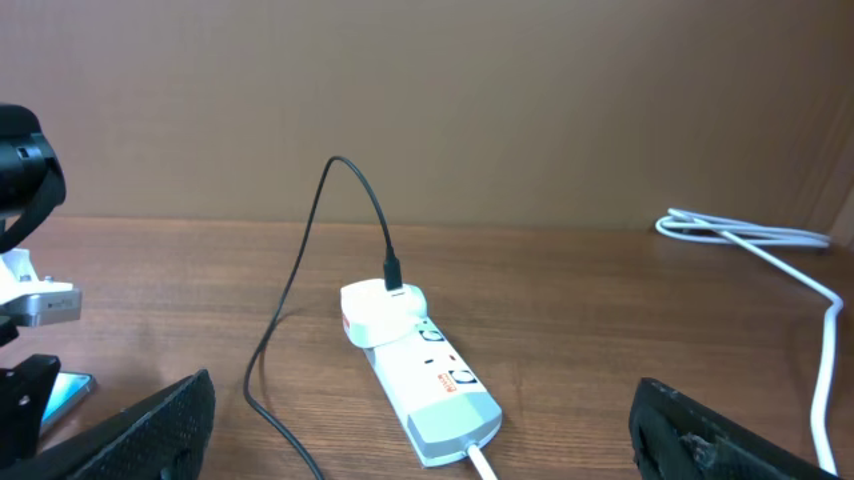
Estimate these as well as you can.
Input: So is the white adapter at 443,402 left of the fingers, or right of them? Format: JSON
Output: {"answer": "right"}
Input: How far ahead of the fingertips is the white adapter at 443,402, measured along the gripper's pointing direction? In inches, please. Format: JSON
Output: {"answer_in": 6}
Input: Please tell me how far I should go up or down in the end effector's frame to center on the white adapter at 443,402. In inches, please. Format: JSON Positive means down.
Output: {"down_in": 6}
